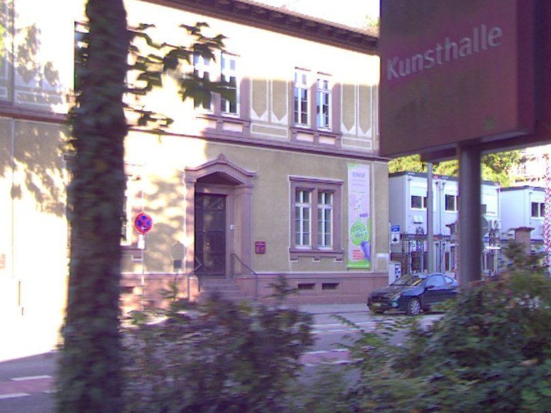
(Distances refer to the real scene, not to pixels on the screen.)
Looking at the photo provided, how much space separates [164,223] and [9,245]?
5.19 m

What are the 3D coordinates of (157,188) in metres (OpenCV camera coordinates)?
(-3.92, -0.58, 22.13)

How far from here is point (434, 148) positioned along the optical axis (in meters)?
5.69

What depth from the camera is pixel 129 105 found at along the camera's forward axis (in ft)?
9.63

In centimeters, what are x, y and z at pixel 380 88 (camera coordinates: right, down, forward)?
(82, -90, 555)

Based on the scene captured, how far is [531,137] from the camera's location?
514 centimetres

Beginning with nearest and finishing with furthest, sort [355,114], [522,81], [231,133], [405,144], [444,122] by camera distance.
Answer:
[522,81] → [444,122] → [405,144] → [231,133] → [355,114]

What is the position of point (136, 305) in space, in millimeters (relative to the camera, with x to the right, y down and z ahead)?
(-802, 545, 3803)

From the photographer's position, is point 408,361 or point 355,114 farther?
point 355,114

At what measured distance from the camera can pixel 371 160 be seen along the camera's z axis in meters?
28.3

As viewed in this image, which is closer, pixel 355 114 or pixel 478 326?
pixel 478 326

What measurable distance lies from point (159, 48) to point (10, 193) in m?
17.5

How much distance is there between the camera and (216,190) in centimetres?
2459

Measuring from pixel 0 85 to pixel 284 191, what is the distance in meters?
10.8

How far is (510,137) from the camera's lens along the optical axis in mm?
5110

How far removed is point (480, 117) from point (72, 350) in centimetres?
856

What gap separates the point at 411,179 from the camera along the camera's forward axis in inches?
1273

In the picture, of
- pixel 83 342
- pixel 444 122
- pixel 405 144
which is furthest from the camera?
pixel 83 342

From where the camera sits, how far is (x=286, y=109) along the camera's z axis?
2581 centimetres

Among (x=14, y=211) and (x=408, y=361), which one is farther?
(x=14, y=211)

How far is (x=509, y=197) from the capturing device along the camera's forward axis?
1525 inches

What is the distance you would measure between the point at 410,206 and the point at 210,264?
12.0 m

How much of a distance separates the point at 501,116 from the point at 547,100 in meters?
0.53
